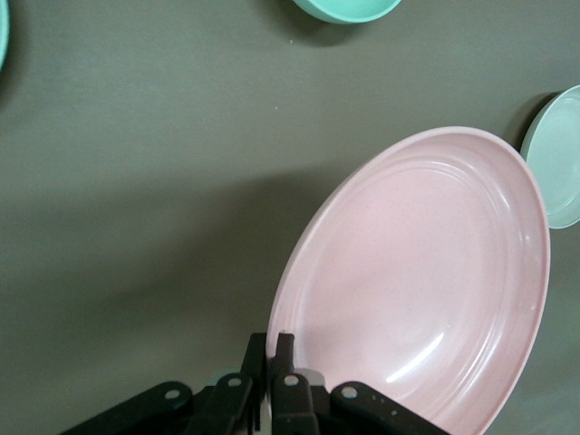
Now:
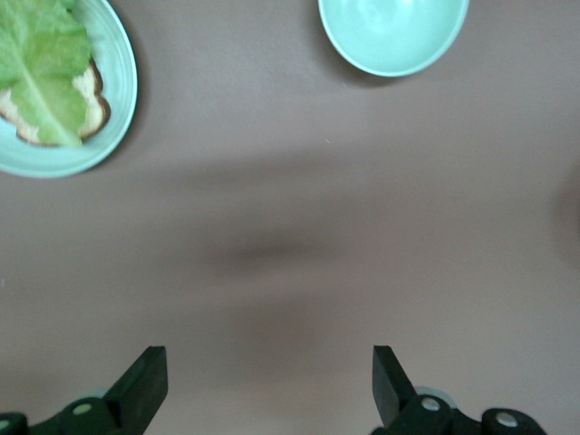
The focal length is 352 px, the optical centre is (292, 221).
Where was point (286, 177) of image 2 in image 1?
[232, 153]
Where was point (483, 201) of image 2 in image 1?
hidden
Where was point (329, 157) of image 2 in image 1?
[280, 127]
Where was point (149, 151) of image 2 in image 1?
[37, 123]
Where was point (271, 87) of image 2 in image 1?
[205, 39]
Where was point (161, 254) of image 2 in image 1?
[67, 270]
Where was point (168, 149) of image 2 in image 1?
[66, 119]
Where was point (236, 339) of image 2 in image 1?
[183, 369]
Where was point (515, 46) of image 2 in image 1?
[447, 12]
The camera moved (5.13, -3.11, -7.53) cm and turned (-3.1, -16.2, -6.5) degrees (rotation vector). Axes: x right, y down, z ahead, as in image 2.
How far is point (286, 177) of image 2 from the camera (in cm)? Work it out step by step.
Same point in image 1: (232, 153)
Lens distortion: small
Corrected for the turn = (232, 153) rotated by (3.1, 16.2, 6.5) degrees = (341, 133)
Disparity in x = 341 - 286 = 55 px
Pixels from centre = 341 - 292 = 49 px
Depth = (focal length * move right - pixels from centre * move ahead) / disparity = (352 * 5.13 - 49 * (-7.53)) / 55 = (1805.76 - (-368.97)) / 55 = 2174.73 / 55 = 39.5 cm
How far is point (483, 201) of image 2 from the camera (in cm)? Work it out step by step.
Same point in image 1: hidden, so can't triangulate
Estimated depth ≈ 42.6 cm
